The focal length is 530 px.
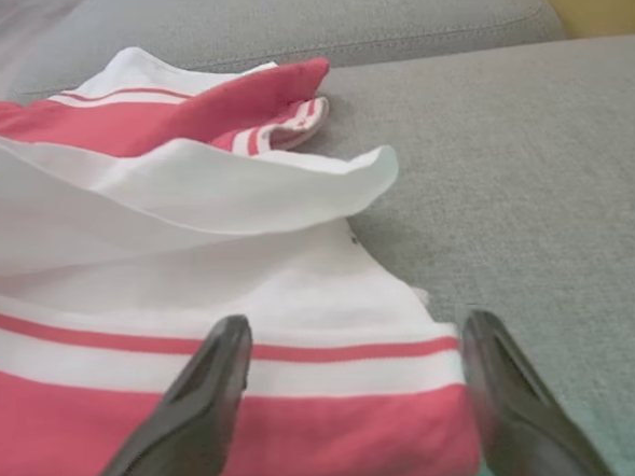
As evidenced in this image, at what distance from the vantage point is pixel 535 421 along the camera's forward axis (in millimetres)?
76

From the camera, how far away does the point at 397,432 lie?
0.340ft

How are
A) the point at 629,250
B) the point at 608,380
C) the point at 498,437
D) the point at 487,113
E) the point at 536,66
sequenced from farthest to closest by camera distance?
the point at 536,66 > the point at 487,113 > the point at 629,250 > the point at 608,380 > the point at 498,437

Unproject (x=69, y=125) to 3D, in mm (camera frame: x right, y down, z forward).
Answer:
(-123, -55, 276)

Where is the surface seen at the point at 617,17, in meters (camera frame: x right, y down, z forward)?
(0.280, -0.206, 0.495)

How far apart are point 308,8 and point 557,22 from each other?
24.2 centimetres

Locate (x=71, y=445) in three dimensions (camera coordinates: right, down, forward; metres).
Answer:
(-0.052, 0.044, 0.111)

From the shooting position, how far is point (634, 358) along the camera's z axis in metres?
0.131

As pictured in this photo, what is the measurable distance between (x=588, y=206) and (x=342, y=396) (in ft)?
0.404

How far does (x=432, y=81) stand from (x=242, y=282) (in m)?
0.191

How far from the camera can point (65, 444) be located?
111mm

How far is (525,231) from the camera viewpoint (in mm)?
175

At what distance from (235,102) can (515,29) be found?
35.5 cm

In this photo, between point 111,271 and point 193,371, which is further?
point 111,271

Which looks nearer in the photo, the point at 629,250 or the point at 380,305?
the point at 380,305

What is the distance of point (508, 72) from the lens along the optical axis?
28.8cm

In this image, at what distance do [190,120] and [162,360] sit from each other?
0.479 feet

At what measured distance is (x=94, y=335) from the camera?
0.431 feet

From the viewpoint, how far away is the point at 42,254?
142 millimetres

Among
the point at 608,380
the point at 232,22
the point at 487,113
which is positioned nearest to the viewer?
the point at 608,380

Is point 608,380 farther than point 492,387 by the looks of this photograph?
Yes

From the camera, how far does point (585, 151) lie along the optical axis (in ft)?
0.690

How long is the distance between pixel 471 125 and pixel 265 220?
0.427 feet
